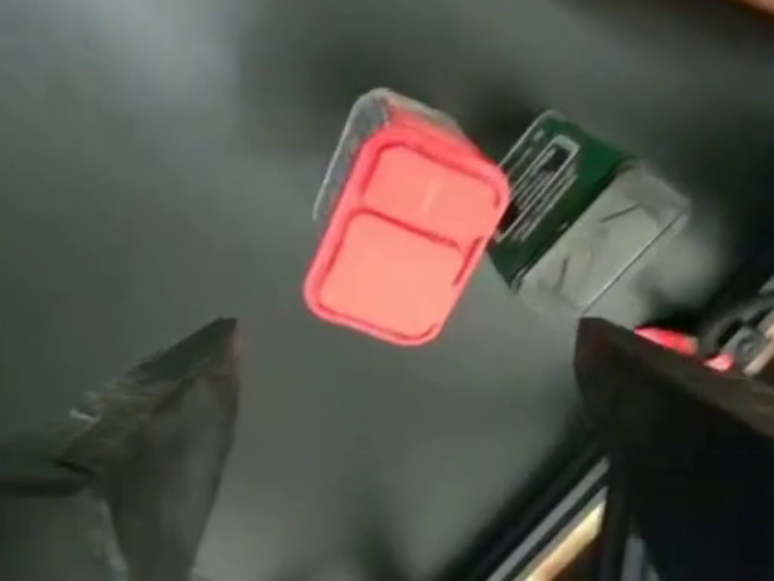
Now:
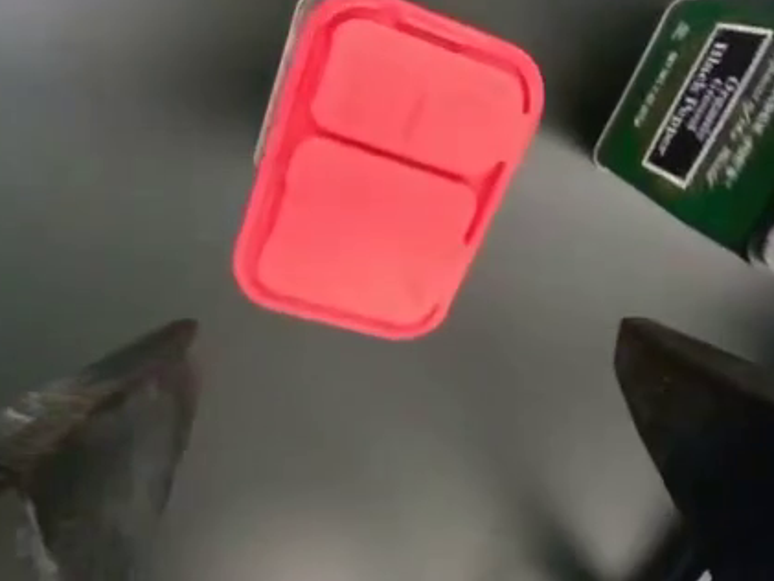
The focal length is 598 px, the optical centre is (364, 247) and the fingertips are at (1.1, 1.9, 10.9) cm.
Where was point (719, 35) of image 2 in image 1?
[554, 143]
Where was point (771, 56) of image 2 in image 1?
[571, 164]
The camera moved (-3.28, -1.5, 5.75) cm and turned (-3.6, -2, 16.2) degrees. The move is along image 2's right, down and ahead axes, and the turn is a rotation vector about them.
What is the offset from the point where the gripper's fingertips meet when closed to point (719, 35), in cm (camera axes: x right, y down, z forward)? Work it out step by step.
Match in image 1: (554, 143)
Lens distortion: small
Without the rotation = (554, 143) rotated by (3.6, 2, -16.2) degrees = (537, 49)
Disparity in x = 537 - 719 = -182 px
Pixels from centre = 537 - 364 = 173 px
Depth = (focal length * move right - pixels from centre * move ahead) / disparity = (598 * (-3.28) - 173 * 5.75) / (-182) = (-1961.44 - 994.75) / (-182) = -2956.19 / (-182) = 16.2 cm
Right of the camera = (x - centre x) * depth / focal length = (719 - 364) * 16.2 / 598 = 9.6 cm
Down from the camera = (y - centre y) * depth / focal length = (35 - 247) * 16.2 / 598 = -5.7 cm
Offset = (right, down, depth) - fingertips = (9.6, -5.7, 16.2) - (1.1, 1.9, 10.9) = (8.5, -7.6, 5.3) cm
If I closed now, would that point be between the fingertips? no
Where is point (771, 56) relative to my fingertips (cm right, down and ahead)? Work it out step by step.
Match in image 1: (571, 164)
Lens distortion: small
Without the rotation = (571, 164) rotated by (3.6, 2, -16.2) degrees = (560, 65)
Disparity in x = 560 - 771 = -211 px
Pixels from centre = 560 - 364 = 196 px
Depth = (focal length * move right - pixels from centre * move ahead) / disparity = (598 * (-3.28) - 196 * 5.75) / (-211) = (-1961.44 - 1127) / (-211) = -3088.44 / (-211) = 14.6 cm
Right of the camera: about 10.1 cm
Down from the camera: about -4.7 cm
Offset = (right, down, depth) - fingertips = (10.1, -4.7, 14.6) - (1.1, 1.9, 10.9) = (9.0, -6.6, 3.7) cm
If I closed now, would that point be between the fingertips? no
